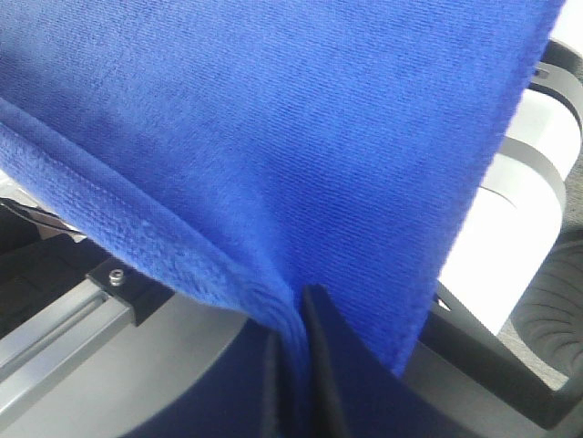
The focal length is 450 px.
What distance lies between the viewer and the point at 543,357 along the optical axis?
115.2 centimetres

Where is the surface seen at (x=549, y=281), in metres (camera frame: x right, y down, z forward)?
(0.587, 0.178, 1.047)

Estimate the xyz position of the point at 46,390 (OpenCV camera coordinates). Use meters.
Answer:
(-0.134, 0.102, 0.252)

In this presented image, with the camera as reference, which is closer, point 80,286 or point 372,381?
point 372,381

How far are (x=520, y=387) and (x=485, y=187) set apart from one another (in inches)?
7.11

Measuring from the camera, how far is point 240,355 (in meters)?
0.084

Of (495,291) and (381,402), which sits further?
(495,291)

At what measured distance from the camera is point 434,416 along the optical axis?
6.4 centimetres

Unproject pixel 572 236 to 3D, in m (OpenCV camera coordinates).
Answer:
(0.601, 0.072, 0.986)

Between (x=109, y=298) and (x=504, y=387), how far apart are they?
9.67 inches

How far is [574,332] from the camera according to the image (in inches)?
41.75

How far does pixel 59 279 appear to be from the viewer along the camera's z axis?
1.304 ft

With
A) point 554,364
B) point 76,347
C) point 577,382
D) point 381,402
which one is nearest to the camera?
point 381,402

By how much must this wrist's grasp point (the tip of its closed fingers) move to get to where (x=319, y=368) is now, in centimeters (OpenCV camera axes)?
(0.5, -0.1, -3.7)

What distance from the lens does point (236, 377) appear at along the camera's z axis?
0.076m

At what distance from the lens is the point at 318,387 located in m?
0.083

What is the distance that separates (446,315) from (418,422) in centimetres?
26.8

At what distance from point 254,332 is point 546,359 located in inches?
50.82

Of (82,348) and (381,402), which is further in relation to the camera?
(82,348)

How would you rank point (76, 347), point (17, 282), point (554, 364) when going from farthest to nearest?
point (554, 364) → point (17, 282) → point (76, 347)

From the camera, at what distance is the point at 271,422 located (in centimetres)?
6.3

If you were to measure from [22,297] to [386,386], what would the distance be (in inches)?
15.33

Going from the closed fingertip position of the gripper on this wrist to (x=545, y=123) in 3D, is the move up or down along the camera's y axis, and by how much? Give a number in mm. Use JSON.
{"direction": "up", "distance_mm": 115}

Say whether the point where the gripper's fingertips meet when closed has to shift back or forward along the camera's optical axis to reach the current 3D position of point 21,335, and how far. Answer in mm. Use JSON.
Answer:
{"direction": "forward", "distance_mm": 151}

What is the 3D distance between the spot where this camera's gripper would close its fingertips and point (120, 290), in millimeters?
203

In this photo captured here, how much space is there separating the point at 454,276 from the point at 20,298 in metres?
0.388

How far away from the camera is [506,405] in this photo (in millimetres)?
264
